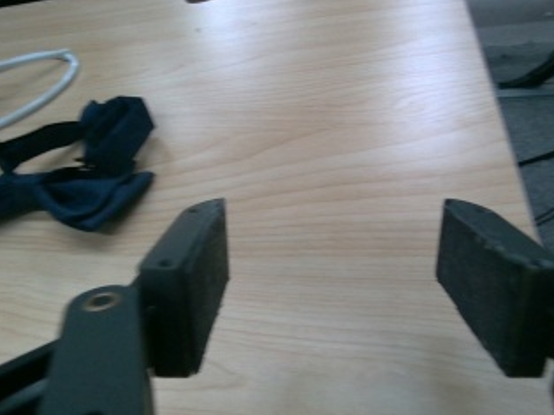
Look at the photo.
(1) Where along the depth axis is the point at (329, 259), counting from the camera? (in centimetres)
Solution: 15.3cm
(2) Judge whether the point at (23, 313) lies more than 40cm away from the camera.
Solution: no
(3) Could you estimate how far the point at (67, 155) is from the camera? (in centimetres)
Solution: 25.4cm
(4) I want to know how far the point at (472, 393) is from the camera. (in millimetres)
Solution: 109mm
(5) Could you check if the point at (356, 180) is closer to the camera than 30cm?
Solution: yes
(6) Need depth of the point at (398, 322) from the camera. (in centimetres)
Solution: 13.0cm
